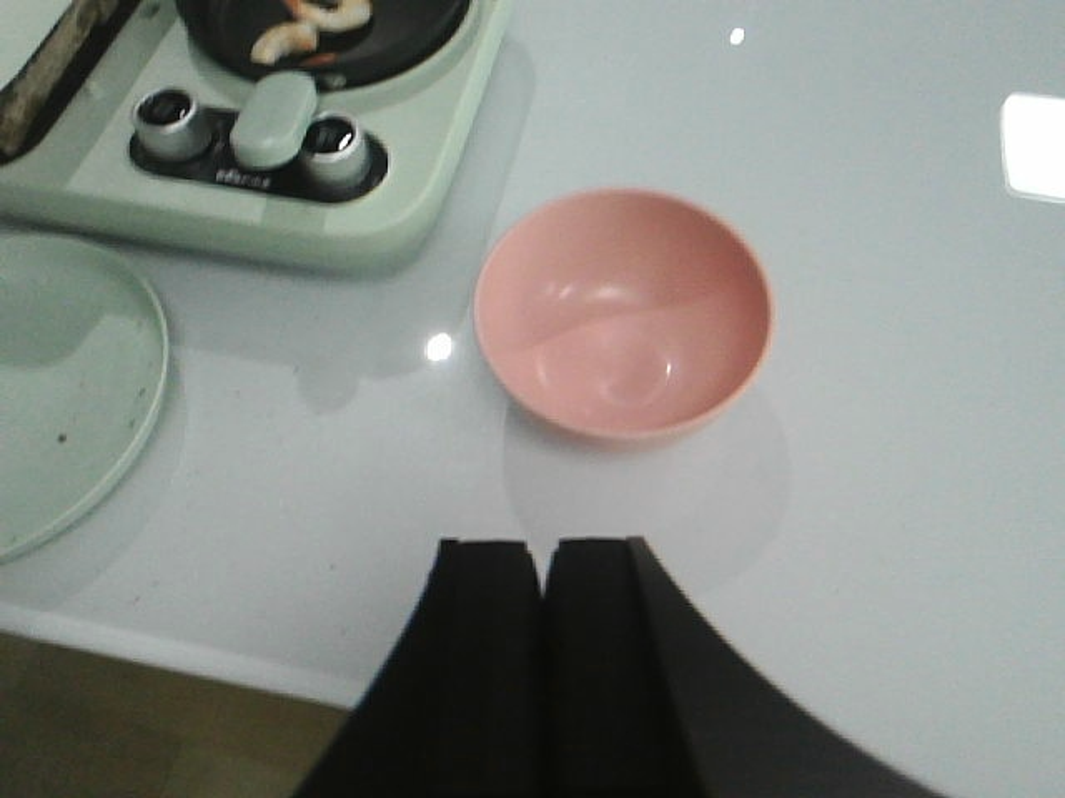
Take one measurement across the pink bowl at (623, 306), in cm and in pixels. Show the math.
True span ≈ 13.3 cm
Edge pixels: (475, 315), (771, 315)
Span in the image = 771 − 475 = 296 px
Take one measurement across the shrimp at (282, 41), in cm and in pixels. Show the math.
True span ≈ 3.9 cm
Edge pixels: (250, 52), (316, 31)
Span in the image = √((316 − 250)² + (52 − 31)²) = 69 px
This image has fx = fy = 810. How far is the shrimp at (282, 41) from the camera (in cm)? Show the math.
Depth = focal length × true span ÷ span in the image = 810 × 3.9 ÷ 69 = 45.8 cm
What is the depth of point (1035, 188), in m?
0.476
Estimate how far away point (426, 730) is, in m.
0.073
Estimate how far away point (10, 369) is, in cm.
42.0
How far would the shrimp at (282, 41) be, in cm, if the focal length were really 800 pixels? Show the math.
Depth = focal length × true span ÷ span in the image = 800 × 3.9 ÷ 69 = 45.2 cm
